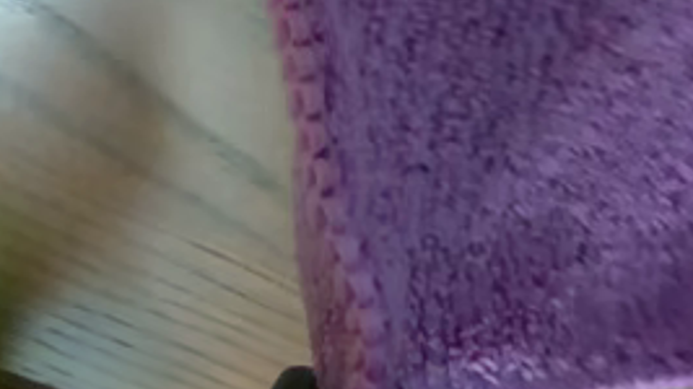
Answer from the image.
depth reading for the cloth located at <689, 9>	132 mm.
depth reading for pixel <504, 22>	134 mm.
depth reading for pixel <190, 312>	190 mm.
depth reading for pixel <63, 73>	148 mm.
